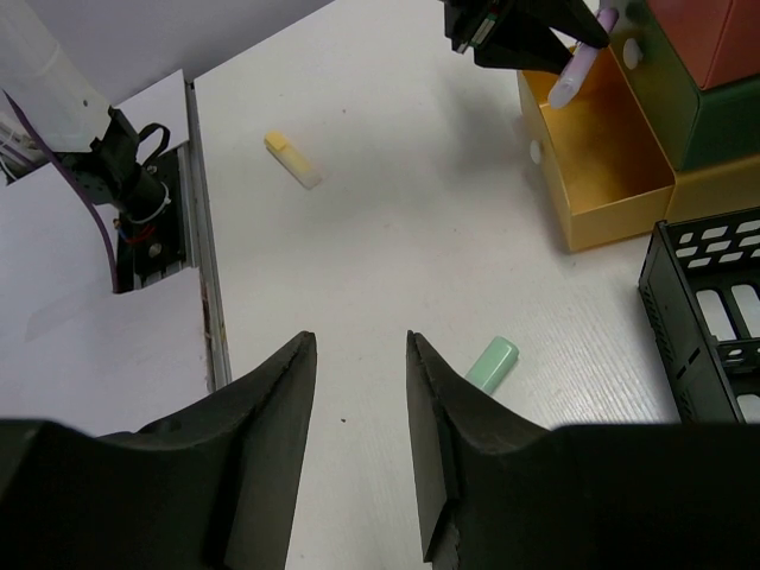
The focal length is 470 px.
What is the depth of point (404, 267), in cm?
46.0
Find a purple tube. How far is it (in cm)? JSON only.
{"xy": [576, 70], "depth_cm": 32.4}
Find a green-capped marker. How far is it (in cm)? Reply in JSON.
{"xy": [496, 361], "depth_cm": 37.6}
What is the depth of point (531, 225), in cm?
43.4
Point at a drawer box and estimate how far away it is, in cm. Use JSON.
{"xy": [703, 130], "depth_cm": 28.4}
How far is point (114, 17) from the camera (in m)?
0.698
